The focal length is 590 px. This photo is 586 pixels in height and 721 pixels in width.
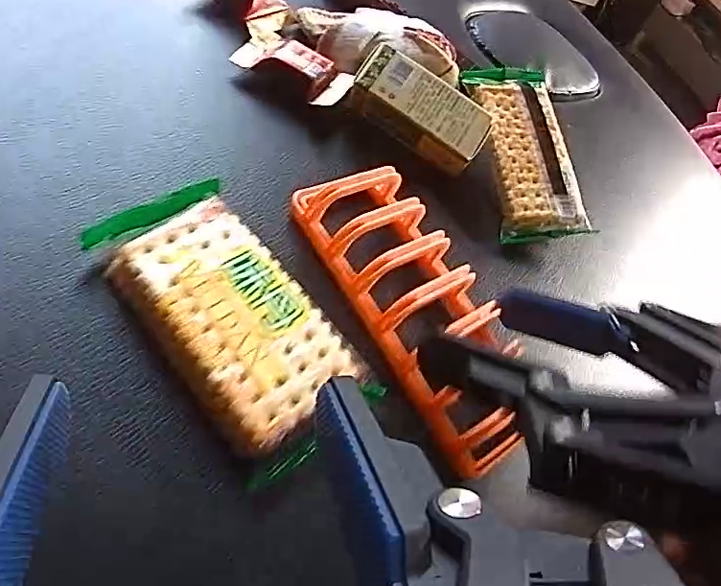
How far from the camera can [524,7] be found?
1.728 feet

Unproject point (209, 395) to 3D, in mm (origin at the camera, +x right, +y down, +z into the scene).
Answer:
(-47, 33, 183)

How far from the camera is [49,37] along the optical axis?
246 mm

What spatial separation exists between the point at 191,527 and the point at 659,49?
8.744ft

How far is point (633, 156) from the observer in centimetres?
45.2

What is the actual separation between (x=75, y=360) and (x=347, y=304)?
0.358 feet

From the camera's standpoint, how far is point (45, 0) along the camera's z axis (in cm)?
25.8

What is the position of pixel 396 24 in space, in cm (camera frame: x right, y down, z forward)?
(2.7, -15.1, 31.5)

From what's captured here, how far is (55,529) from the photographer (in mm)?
151

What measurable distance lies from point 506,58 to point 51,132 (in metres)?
0.358

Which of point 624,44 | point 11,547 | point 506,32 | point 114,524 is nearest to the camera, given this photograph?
point 11,547

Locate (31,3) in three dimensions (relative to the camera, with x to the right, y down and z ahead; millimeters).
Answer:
(-170, -157, 252)

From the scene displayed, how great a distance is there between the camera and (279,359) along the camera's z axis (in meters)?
0.191

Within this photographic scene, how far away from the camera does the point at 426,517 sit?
8.4 cm

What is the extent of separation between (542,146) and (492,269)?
0.262ft

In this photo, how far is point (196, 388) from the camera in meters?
0.185

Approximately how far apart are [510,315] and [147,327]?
14.6 centimetres

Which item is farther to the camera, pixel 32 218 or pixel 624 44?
pixel 624 44

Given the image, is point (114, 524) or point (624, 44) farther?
point (624, 44)

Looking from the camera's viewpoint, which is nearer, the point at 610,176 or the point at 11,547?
the point at 11,547

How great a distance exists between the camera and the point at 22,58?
0.760 feet

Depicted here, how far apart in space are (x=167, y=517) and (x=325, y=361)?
0.073 metres

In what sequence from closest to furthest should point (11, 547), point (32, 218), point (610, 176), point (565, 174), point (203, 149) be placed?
point (11, 547)
point (32, 218)
point (203, 149)
point (565, 174)
point (610, 176)
